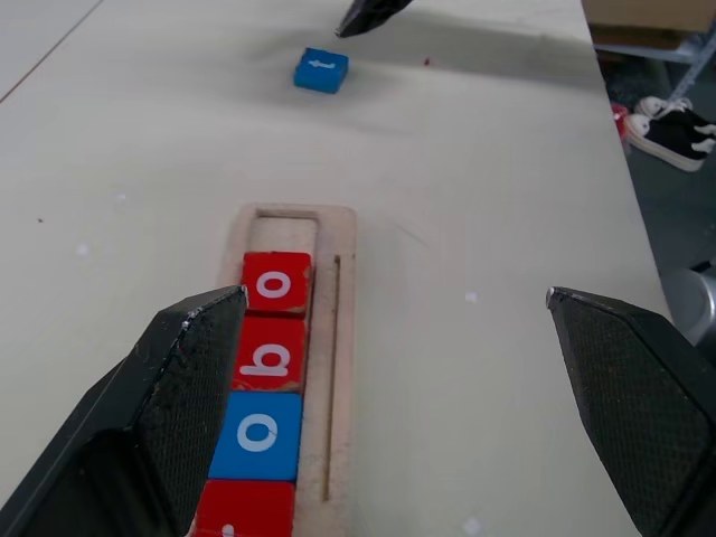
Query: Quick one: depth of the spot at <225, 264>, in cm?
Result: 21.0 centimetres
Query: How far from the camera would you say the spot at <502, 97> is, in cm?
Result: 30.3 centimetres
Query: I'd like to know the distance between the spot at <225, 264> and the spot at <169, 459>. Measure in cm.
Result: 15.2 centimetres
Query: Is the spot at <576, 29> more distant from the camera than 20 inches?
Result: no
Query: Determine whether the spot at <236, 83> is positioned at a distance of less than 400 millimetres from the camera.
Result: yes
